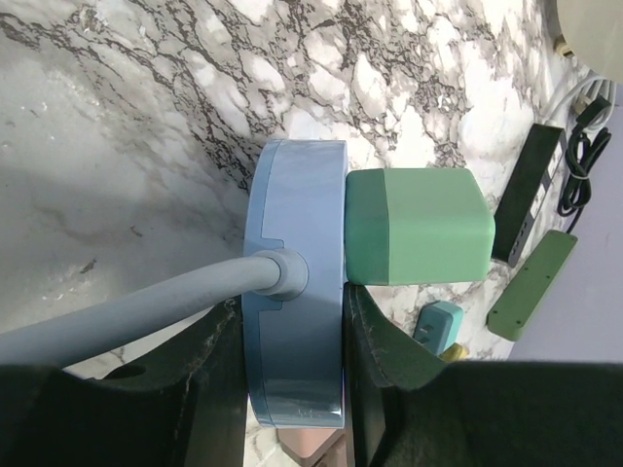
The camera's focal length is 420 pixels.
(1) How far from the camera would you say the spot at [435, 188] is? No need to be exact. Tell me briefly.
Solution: Its depth is about 137 mm.
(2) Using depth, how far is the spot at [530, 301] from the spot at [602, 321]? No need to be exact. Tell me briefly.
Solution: Around 291 mm.
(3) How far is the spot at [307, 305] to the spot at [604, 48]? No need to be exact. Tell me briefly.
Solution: About 416 mm, straight-line.
